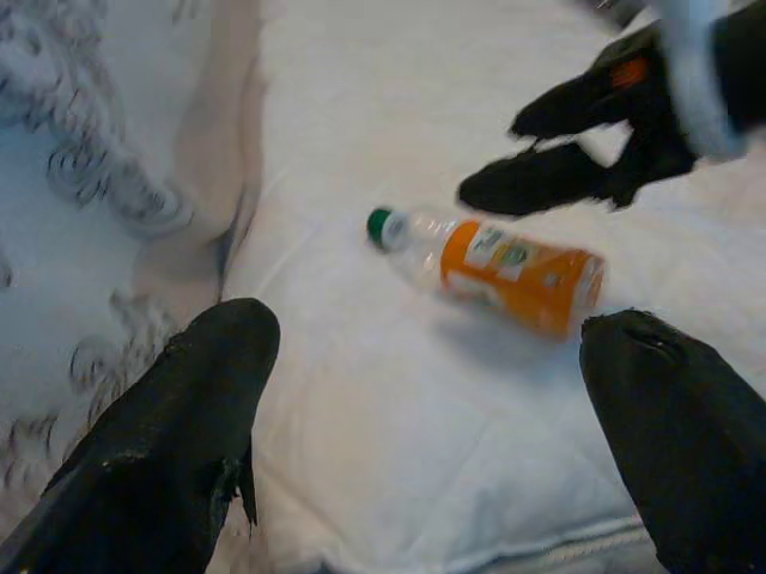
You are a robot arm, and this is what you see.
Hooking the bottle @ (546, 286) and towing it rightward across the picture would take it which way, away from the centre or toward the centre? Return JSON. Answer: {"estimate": "away from the centre"}
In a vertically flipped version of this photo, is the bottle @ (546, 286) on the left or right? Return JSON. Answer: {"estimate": "right"}
